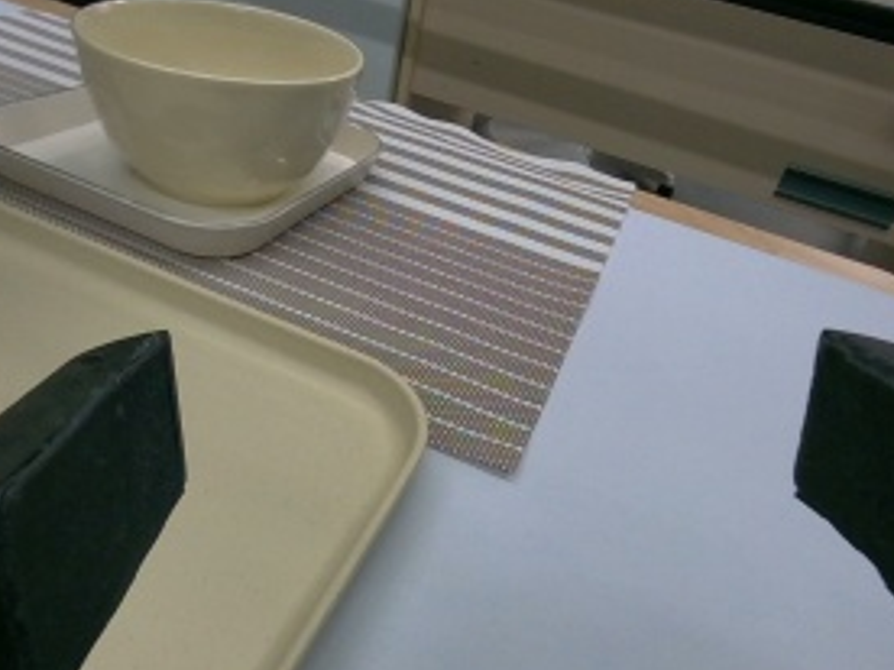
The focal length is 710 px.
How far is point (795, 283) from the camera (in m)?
0.369
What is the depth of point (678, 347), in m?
0.295
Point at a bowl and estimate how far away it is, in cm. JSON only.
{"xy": [241, 53], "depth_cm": 35.5}
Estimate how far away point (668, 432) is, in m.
0.246
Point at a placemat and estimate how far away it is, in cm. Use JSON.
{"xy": [438, 273], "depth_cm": 30.7}
